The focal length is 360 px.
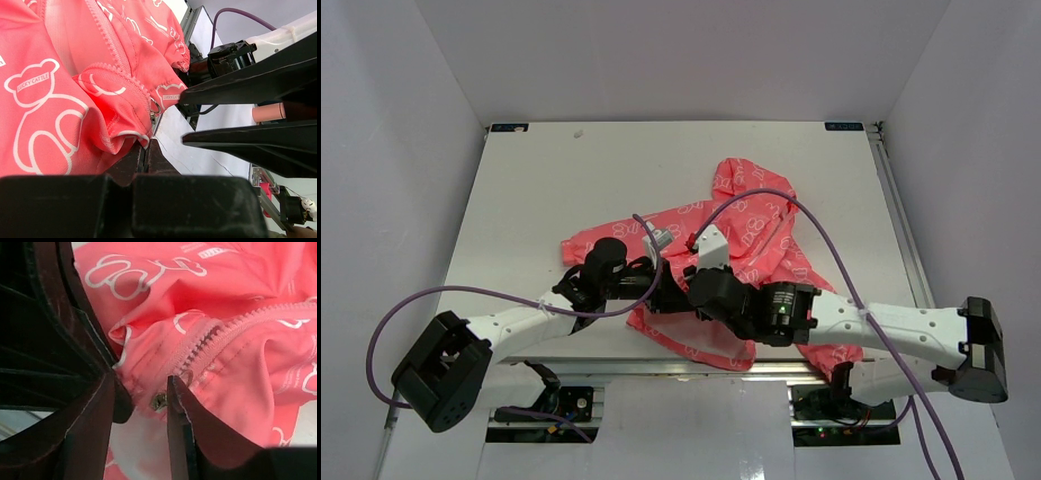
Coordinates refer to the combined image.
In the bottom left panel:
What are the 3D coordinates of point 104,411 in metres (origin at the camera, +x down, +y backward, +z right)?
(0.016, -0.119, -0.018)

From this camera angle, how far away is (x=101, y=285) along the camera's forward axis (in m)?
0.188

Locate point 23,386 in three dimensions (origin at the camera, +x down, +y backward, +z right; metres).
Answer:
(0.012, -0.171, -0.064)

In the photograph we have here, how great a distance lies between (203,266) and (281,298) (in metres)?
0.078

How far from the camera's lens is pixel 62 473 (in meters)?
0.069

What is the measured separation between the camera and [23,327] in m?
0.148

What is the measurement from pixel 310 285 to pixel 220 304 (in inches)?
4.04

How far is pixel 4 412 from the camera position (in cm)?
32.8

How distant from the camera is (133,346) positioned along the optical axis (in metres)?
0.177

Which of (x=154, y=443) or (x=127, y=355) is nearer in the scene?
(x=127, y=355)

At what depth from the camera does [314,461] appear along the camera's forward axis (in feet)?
0.107

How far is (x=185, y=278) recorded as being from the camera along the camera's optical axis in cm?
18.9

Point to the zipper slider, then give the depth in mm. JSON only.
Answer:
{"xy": [157, 400], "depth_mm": 187}

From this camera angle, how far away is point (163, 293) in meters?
0.183

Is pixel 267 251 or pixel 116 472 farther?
pixel 116 472

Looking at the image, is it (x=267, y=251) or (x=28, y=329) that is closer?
(x=28, y=329)

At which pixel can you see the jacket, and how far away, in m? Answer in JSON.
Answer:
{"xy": [303, 257], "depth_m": 0.267}

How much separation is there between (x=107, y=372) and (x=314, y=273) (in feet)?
0.624

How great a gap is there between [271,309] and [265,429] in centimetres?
6.4
